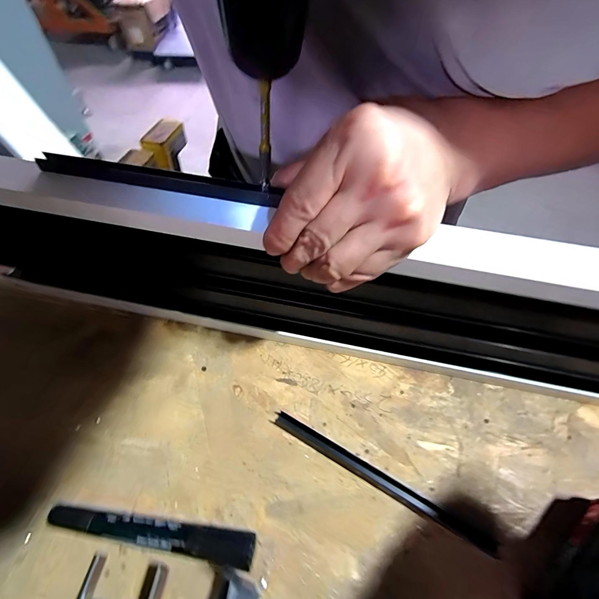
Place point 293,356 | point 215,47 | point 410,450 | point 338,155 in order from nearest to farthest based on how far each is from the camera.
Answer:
point 338,155 < point 215,47 < point 410,450 < point 293,356

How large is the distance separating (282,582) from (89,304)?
0.952 ft

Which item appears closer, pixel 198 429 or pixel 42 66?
pixel 198 429

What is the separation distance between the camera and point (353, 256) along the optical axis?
179 millimetres

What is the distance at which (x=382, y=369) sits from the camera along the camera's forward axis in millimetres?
305

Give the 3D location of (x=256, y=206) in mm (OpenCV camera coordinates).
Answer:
(-29, -62, 219)

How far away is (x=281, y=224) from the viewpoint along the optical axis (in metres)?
0.183

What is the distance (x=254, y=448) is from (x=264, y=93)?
24.5cm

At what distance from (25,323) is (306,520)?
1.025ft

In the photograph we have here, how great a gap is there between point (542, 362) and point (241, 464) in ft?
0.872

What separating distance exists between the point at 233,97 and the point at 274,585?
34.6 centimetres

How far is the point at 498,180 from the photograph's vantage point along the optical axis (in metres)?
0.235

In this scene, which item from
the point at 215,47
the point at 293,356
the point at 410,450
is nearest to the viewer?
the point at 215,47

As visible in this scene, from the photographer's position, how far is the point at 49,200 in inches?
8.75

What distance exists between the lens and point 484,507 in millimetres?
243

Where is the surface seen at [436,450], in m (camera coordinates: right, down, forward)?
(0.112, 0.123, 0.267)

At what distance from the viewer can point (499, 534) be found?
0.231 m

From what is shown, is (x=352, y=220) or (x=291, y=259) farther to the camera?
(x=291, y=259)

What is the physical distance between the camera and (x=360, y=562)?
0.222 m

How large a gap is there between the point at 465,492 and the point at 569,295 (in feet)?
0.531

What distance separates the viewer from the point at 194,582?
0.699 ft

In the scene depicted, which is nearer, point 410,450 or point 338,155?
point 338,155

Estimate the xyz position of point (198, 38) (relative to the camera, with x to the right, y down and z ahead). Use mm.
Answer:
(-70, -182, 227)
